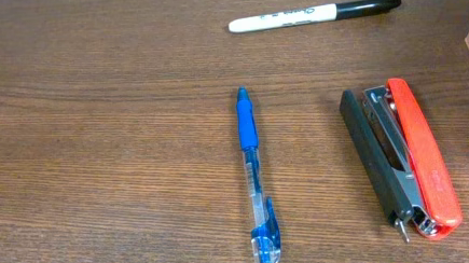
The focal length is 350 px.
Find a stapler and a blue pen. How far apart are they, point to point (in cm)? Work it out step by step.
Stapler: at (392, 137), depth ≈ 20.2 cm
Blue pen: at (265, 239), depth ≈ 19.3 cm
Gap in the image plane ≈ 9.5 cm
Depth gap = 20.2 − 19.3 = 0.9 cm
Straight-line distance = √(gap in the image plane² + depth gap²) = √(9.5² + 0.9²) = 9.5 cm
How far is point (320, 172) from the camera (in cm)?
22.0
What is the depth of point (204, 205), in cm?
22.0
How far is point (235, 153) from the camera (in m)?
0.236
